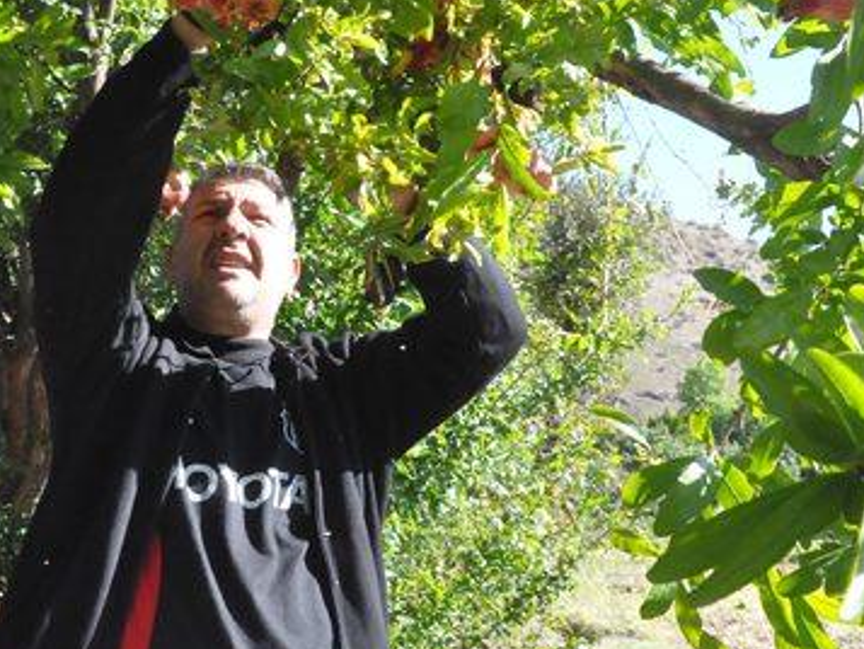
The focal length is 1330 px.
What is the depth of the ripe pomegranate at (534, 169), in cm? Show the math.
Edges: (492, 174), (554, 175)
Actual size ≈ 8.7 cm
Apparent size = √((554 - 492)² + (175 - 174)²) = 62 px
Depth = focal length × actual size / apparent size = 1330 × 8.7 / 62 = 186.6 cm
